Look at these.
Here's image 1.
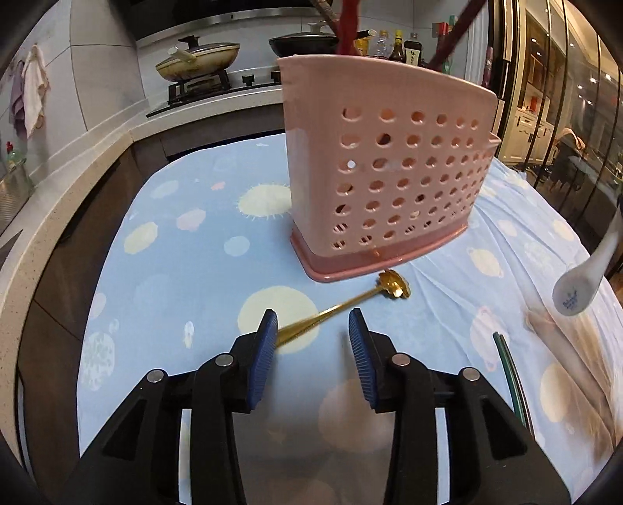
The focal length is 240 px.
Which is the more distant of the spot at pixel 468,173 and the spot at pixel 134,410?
The spot at pixel 468,173.

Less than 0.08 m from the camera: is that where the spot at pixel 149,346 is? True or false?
False.

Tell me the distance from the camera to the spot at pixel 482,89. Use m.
0.094 m.

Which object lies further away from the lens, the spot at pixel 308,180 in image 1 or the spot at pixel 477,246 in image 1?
The spot at pixel 477,246 in image 1.

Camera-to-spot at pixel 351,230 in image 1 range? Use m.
0.149 m.

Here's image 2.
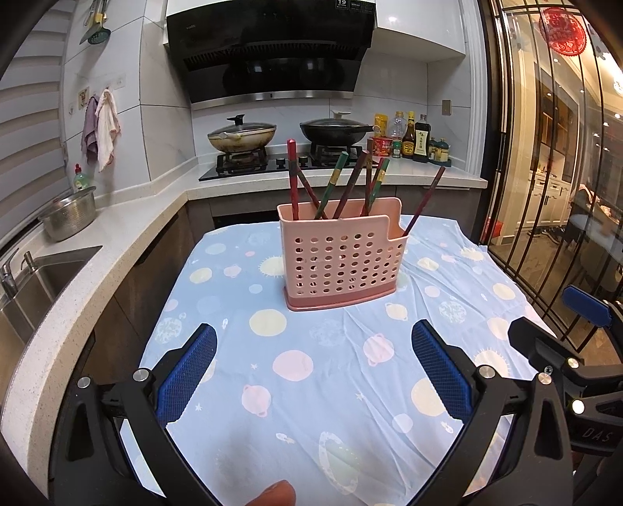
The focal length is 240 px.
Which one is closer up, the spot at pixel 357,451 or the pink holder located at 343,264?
The spot at pixel 357,451.

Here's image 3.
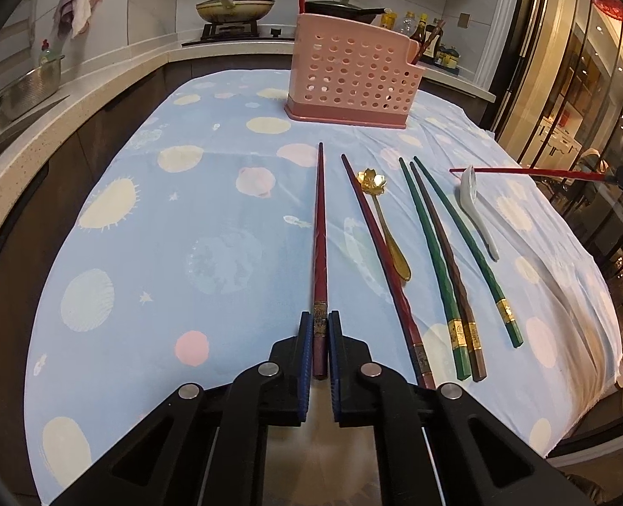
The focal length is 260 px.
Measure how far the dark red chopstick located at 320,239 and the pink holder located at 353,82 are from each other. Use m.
0.238 m.

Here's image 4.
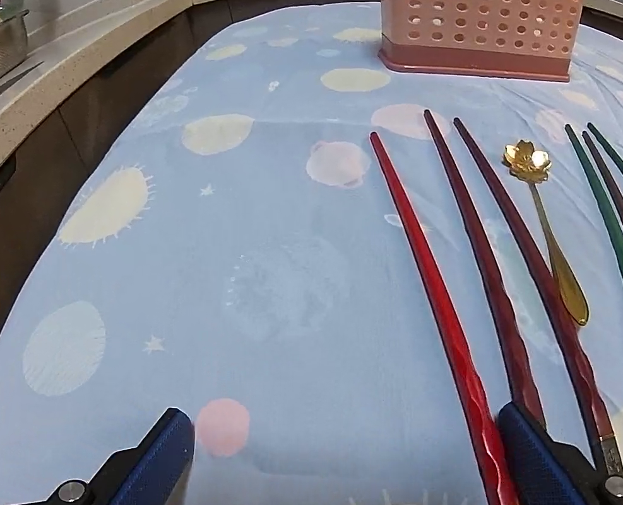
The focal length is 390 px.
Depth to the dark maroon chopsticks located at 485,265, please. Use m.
0.142 m.

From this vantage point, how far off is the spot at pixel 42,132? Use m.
0.325 m.

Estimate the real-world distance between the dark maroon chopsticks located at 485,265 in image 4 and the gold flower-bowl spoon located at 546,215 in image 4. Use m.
0.053 m.

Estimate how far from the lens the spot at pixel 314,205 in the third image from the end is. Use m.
0.333 m.

